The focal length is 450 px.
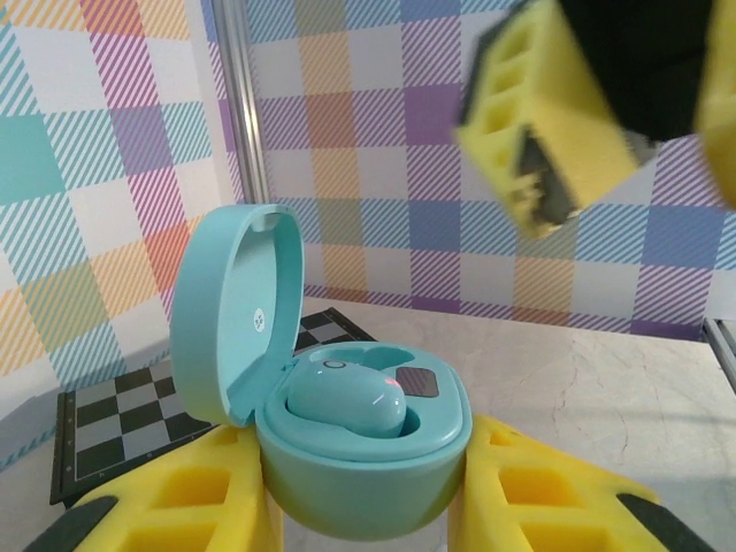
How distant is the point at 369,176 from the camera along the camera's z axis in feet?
2.53

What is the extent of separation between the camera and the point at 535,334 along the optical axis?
0.64 metres

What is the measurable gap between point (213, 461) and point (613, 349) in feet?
2.07

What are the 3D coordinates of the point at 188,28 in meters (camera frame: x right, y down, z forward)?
(-0.268, -0.386, 0.691)

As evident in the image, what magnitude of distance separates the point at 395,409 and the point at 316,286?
0.84 metres

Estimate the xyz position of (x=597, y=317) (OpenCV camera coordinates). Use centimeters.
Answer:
(36.9, 6.3, 70.2)

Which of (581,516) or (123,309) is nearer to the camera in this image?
(581,516)

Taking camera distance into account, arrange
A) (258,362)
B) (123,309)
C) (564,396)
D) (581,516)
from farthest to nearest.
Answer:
(123,309) > (564,396) > (258,362) > (581,516)

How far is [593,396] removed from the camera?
0.51 metres

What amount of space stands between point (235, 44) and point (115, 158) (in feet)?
0.97

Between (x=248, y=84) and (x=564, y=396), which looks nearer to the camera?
(x=564, y=396)

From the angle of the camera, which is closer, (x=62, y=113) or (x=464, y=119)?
(x=464, y=119)

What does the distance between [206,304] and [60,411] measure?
54.2 cm

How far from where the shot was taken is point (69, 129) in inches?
21.26

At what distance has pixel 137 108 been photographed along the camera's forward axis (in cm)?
62.3

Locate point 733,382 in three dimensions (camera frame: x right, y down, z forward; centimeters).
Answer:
(42.4, 12.0, 51.0)

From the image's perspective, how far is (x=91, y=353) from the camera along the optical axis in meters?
0.59

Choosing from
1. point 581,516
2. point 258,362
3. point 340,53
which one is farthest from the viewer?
point 340,53

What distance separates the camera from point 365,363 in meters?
0.11

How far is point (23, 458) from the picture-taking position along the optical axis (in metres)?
0.49

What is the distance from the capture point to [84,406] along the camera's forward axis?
19.33 inches

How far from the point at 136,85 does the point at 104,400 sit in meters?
0.42

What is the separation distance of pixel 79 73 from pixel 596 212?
70.8 centimetres
